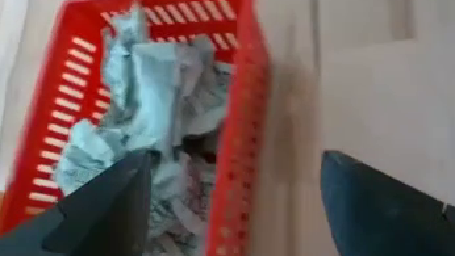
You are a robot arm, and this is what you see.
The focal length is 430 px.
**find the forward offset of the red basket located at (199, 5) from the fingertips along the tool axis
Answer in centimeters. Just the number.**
10.5

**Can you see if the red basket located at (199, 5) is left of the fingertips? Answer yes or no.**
Yes

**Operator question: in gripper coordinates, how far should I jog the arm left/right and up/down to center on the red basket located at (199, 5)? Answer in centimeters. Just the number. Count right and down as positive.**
[-1.0, -2.6]

